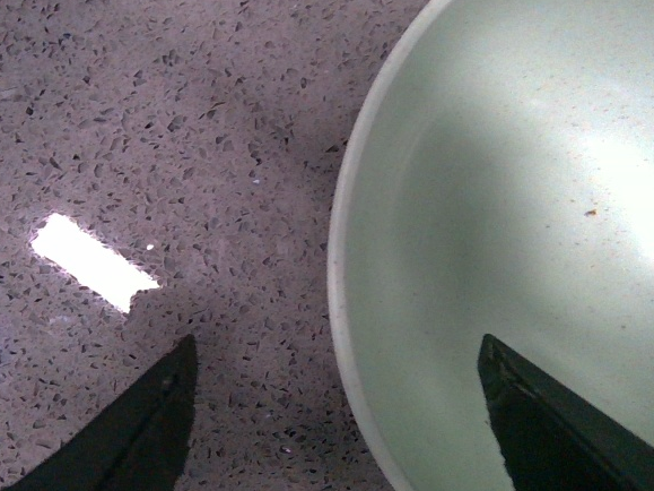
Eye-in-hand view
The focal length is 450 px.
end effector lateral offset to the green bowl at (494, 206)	Right by 4.9 centimetres.
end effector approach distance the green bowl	4.0 centimetres.
